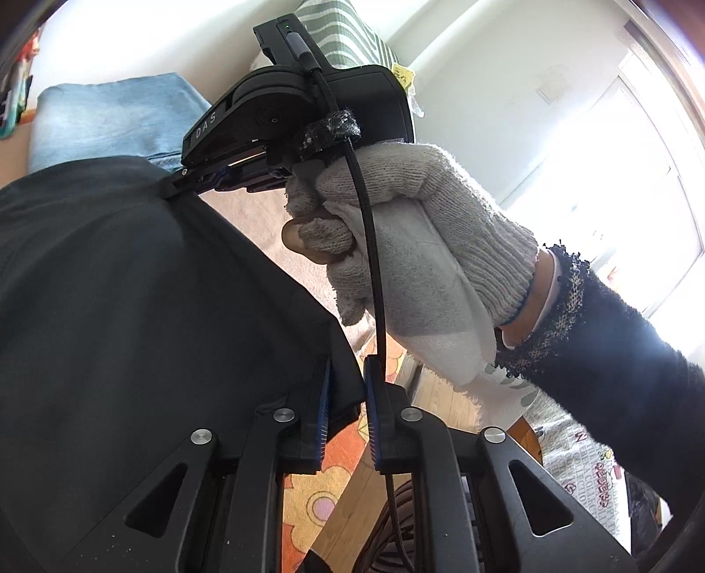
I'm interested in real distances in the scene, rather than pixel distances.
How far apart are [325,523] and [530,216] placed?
1.759 m

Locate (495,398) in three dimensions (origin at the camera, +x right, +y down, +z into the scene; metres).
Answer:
(0.323, 0.230, 0.504)

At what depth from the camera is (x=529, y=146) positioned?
3.354 ft

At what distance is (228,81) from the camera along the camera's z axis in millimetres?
459

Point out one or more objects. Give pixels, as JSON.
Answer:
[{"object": "black pants", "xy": [132, 309]}]

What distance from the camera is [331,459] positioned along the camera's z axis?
0.611 ft

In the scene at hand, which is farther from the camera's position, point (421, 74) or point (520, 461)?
point (421, 74)

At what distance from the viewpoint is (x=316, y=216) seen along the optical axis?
137 mm

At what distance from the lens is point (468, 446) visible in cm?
6.2

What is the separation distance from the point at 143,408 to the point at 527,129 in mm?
1607

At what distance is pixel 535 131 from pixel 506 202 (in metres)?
0.461

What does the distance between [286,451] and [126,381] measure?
11.1 centimetres

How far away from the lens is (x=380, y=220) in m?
0.115

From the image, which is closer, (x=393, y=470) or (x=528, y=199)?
(x=393, y=470)

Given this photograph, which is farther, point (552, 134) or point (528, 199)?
point (528, 199)

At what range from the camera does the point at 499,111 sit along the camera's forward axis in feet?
3.186

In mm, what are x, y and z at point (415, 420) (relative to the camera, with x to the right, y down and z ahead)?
(19, 36, 70)

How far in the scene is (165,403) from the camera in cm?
11.3
